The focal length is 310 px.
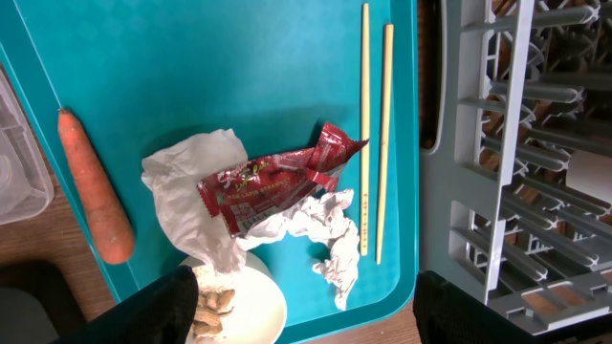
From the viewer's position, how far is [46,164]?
24.5 cm

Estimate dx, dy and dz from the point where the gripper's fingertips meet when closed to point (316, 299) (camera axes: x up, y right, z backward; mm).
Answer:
(-107, 11, -250)

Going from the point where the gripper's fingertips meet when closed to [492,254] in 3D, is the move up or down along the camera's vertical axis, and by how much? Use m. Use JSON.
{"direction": "down", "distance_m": 0.030}

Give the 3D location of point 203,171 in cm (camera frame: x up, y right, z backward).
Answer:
(0.1, -8.4, -25.1)

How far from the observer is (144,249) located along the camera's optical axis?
28.6cm

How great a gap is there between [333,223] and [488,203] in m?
0.120

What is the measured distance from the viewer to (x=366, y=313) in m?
0.358

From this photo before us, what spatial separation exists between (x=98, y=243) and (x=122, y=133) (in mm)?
91

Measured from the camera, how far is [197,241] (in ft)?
0.788

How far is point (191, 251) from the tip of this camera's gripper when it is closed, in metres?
0.172

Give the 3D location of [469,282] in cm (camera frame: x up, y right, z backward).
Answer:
(-9.8, 14.4, -27.5)

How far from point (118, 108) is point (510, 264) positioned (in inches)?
16.87

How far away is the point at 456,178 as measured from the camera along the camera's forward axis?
26.1 cm

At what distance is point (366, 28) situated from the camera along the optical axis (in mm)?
254

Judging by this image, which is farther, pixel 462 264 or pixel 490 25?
pixel 462 264

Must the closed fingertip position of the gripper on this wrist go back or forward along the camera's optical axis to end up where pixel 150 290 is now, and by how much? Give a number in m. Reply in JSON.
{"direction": "back", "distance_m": 0.021}

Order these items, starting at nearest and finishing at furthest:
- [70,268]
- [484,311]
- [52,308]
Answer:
[484,311] → [52,308] → [70,268]

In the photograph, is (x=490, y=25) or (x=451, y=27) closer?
(x=490, y=25)

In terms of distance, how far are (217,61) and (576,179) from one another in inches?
13.84

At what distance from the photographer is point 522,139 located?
31.7 centimetres

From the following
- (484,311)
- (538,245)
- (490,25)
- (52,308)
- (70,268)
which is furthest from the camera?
(538,245)

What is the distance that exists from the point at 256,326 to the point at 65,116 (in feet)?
0.809

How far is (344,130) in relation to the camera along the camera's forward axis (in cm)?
28.3

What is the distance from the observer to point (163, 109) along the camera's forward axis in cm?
24.9

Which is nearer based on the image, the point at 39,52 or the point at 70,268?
the point at 39,52

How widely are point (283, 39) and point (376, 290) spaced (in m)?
0.286

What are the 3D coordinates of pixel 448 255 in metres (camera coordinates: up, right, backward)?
(-0.079, 0.135, -0.295)
